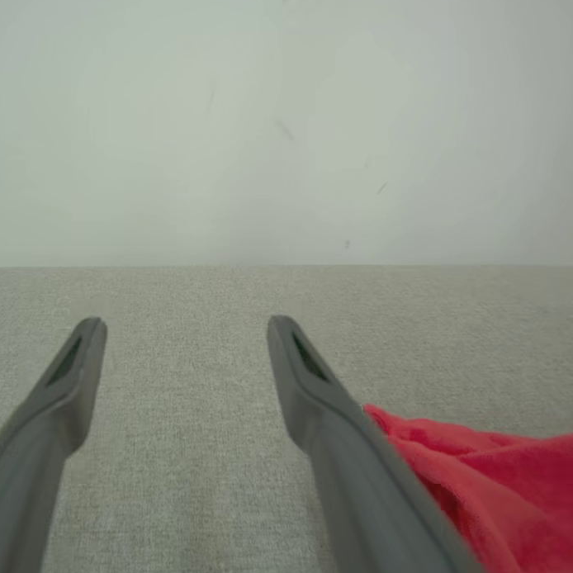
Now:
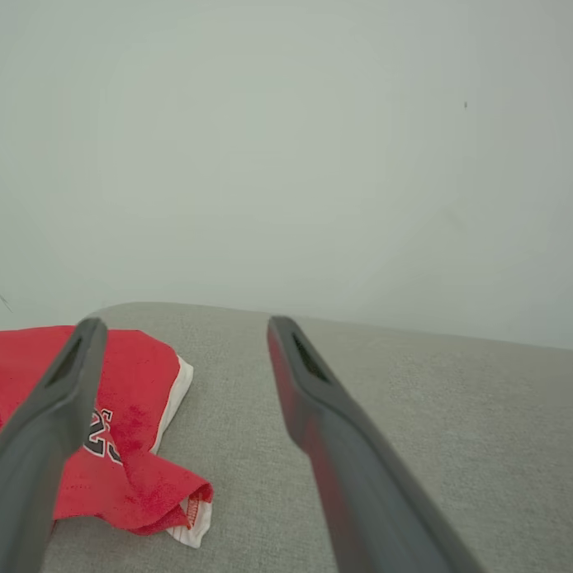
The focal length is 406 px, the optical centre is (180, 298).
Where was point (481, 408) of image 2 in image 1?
hidden
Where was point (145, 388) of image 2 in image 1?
out of view
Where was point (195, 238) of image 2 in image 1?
[0, 180]
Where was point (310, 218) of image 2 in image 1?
[131, 144]
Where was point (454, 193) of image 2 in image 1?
[280, 104]
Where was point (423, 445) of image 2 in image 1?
[219, 432]
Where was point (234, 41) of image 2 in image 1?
out of view
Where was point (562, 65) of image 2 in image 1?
out of view
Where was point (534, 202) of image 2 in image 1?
[358, 110]
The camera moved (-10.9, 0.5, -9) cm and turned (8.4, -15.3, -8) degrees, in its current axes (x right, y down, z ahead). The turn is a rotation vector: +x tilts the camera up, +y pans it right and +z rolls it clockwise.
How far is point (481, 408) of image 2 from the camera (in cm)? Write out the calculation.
Match in image 1: hidden, so can't triangulate
Depth ~ 32.4 cm
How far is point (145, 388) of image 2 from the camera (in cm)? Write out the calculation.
Match in image 1: out of view, so can't triangulate
Depth ~ 30.5 cm
